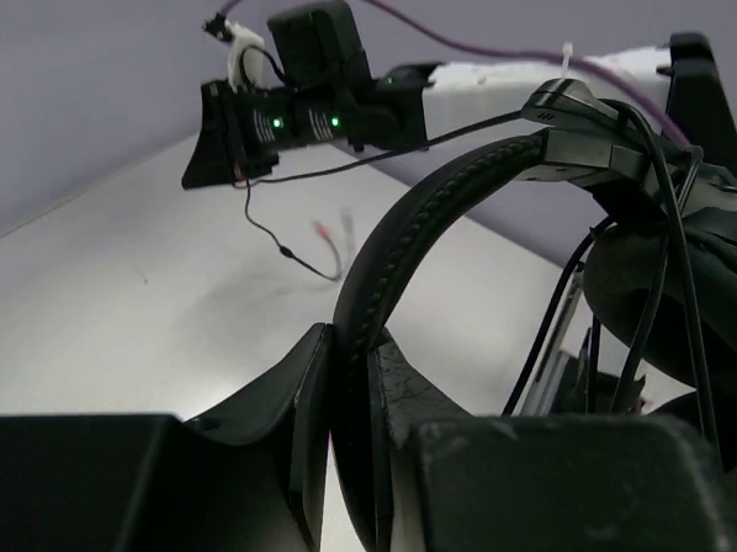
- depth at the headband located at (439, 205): 4.7 inches.
